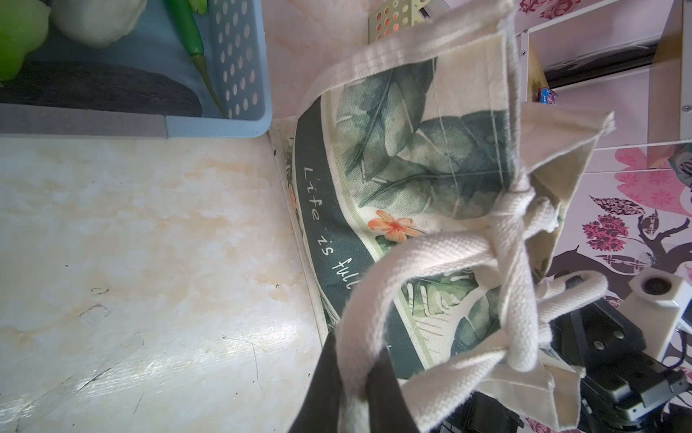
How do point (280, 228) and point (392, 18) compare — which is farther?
point (392, 18)

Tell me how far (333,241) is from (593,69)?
85.6cm

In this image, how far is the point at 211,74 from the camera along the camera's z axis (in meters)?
0.212

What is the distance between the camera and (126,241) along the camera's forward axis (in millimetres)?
185

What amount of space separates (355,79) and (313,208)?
0.101 m

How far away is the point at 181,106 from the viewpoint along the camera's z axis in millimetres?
182

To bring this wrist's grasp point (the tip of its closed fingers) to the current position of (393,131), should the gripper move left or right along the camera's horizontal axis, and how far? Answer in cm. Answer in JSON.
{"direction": "right", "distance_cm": 2.4}

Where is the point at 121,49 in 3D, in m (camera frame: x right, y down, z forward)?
(-0.165, -0.106, 0.175)

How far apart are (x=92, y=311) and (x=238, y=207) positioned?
0.123 metres

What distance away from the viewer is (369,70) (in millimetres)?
120

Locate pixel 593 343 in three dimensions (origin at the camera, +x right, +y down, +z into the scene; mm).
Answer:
(234, 123, 231)

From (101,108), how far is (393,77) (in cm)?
17.8

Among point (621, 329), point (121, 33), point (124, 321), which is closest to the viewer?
point (121, 33)

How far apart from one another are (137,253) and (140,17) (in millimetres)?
161

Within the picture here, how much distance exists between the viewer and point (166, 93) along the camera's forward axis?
6.88 inches

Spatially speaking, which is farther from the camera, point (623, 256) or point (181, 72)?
point (623, 256)

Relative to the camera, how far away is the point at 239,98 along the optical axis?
194mm

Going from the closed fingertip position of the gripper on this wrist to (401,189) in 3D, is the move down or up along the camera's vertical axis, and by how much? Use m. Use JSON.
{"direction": "up", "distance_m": 0.060}

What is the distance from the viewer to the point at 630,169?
1.908ft

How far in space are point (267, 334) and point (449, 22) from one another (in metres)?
0.295

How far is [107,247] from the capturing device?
0.178 metres

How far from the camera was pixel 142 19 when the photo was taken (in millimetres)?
183

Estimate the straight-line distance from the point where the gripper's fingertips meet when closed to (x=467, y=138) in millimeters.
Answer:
95

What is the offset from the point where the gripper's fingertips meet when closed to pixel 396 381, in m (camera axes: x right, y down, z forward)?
(0.014, -0.005, -0.026)

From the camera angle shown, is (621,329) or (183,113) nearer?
(183,113)

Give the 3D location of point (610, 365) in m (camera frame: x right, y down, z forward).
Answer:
(0.242, 0.138, 0.223)

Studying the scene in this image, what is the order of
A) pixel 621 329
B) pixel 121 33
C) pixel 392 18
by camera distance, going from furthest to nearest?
pixel 392 18 > pixel 621 329 > pixel 121 33
